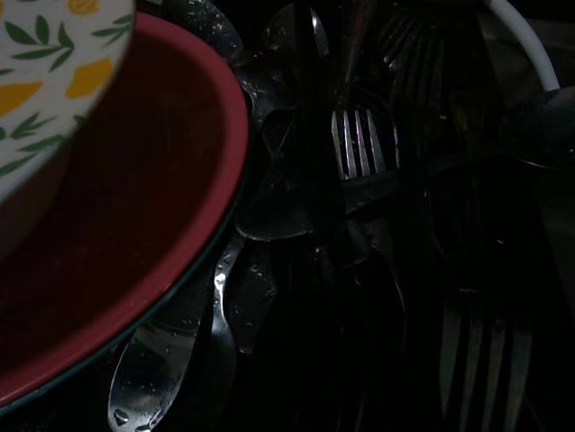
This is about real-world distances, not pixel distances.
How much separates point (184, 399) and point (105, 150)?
106 mm

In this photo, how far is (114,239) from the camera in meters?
0.13

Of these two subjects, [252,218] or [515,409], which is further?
[252,218]

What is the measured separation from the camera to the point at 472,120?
0.18 meters

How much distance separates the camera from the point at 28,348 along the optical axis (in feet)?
0.32

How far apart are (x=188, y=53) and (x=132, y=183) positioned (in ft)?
0.26

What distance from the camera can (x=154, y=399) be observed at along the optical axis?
100mm

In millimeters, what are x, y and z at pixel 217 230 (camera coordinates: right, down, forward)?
(-24, 5, 124)

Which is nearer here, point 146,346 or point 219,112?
point 146,346

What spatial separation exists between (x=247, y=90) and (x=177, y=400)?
0.424ft

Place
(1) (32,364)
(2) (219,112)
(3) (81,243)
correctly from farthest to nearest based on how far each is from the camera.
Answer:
(2) (219,112) → (3) (81,243) → (1) (32,364)

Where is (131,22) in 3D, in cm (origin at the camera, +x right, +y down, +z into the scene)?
(-4.5, -5.5, 10.4)

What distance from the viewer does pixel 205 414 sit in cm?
10.1

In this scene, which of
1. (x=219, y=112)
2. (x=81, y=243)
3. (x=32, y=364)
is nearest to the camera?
(x=32, y=364)

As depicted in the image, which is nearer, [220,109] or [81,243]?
[81,243]

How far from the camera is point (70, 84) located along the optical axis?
0.305 ft

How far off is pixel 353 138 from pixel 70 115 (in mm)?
104

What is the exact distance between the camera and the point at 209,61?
6.95 inches

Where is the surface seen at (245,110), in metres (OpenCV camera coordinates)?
(-0.018, -0.045, 0.157)

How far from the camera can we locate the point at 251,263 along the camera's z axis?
12.8 centimetres

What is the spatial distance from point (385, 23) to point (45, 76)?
18.4 cm

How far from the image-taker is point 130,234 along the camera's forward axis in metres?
0.13

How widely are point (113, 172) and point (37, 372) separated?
0.262 ft
